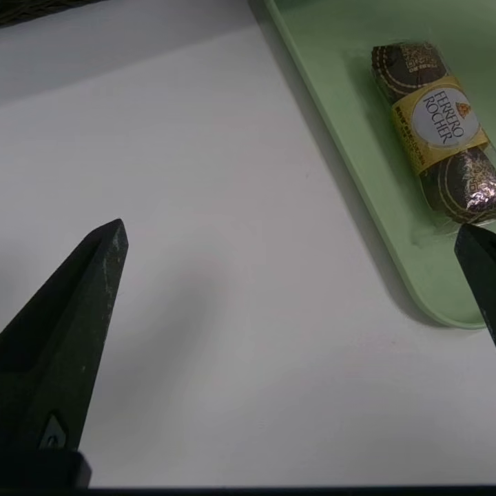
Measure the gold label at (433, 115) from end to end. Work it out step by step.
Physical size ≈ 4.1 cm
Opposite edges: (421, 89), (451, 155)
Size in pixels = √((451 - 421)² + (155 - 89)²) = 72 px
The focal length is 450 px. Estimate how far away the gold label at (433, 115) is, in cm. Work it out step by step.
Distance = focal length × physical size / size in pixels = 450 × 4.1 / 72 = 25.6 cm
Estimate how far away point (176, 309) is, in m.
0.235
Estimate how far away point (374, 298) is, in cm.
24.7
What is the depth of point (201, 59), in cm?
27.2
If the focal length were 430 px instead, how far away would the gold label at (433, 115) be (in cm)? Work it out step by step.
Distance = focal length × physical size / size in pixels = 430 × 4.1 / 72 = 24.5 cm
